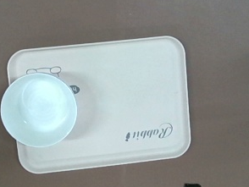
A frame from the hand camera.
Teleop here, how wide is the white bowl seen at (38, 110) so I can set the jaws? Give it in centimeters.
12 cm
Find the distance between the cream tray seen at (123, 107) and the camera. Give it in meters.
0.58 m
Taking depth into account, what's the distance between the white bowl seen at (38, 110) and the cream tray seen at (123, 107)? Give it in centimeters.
15 cm
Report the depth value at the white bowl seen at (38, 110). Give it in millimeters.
557 mm
